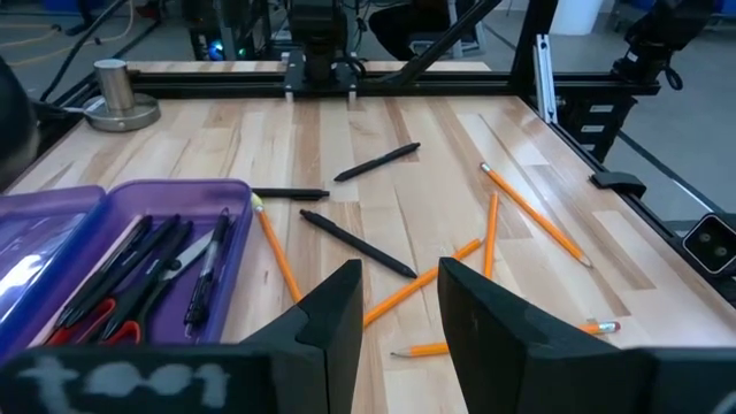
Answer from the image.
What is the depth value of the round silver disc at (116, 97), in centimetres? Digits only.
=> 51.9
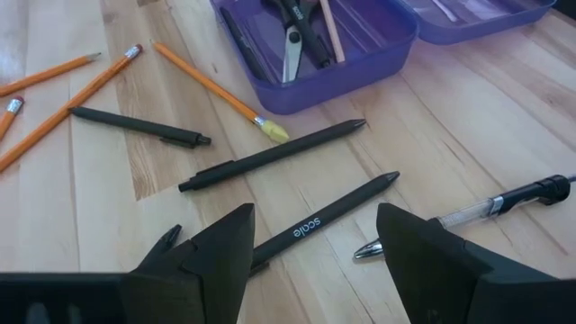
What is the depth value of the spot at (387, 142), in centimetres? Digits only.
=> 21.5
